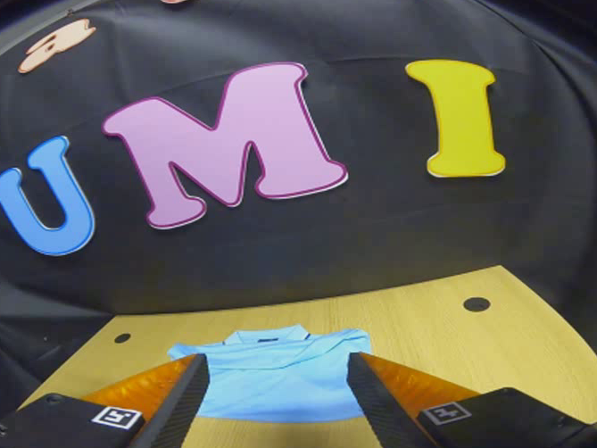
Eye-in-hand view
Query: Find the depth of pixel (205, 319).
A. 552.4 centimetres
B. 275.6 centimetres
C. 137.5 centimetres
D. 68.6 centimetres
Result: D
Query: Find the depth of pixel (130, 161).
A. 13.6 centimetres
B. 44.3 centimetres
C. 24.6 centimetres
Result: B
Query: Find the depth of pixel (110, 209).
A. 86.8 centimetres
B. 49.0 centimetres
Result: B
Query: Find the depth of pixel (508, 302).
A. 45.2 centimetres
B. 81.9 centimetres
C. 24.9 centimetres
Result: A
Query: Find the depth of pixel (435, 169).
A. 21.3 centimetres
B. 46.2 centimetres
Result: B
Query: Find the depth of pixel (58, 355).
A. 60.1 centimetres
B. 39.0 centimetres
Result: A
